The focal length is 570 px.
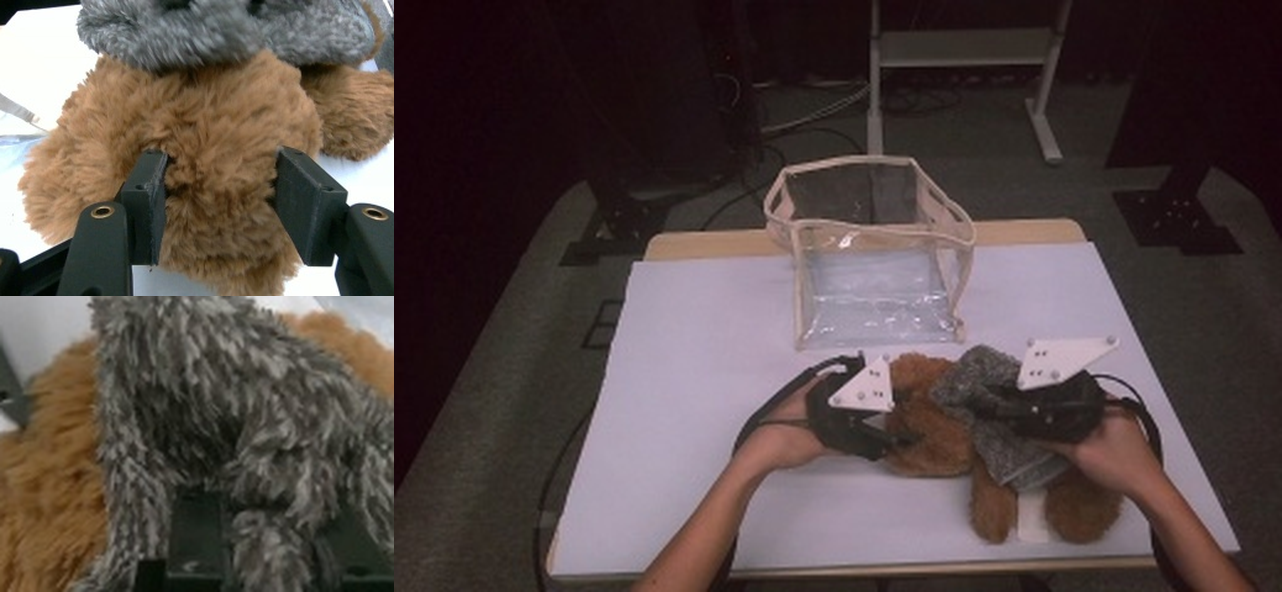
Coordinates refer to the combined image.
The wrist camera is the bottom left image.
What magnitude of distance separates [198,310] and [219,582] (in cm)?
5.3

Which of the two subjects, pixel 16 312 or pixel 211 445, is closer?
pixel 211 445

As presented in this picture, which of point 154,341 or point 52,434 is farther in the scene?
point 52,434

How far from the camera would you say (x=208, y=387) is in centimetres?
9.7

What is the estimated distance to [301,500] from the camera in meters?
0.088

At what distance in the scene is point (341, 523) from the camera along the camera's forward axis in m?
0.087

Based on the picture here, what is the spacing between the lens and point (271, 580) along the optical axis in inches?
3.12

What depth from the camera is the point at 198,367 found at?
9.8 cm

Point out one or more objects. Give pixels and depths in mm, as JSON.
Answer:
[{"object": "brown fur", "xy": [42, 518], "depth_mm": 147}, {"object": "grey cloth", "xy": [260, 411], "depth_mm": 96}]

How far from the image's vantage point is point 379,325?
1.126 ft

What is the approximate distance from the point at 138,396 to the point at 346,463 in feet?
0.129

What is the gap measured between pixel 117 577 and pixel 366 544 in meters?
0.039

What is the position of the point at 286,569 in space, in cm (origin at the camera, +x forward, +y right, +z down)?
(8.0, 1.3, 1.8)

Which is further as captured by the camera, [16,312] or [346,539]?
[16,312]

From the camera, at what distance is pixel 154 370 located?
10.2 centimetres

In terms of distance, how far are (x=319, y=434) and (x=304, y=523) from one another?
0.66 inches

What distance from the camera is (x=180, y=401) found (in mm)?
100

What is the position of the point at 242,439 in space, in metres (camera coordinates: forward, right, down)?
(0.097, 0.008, -0.001)
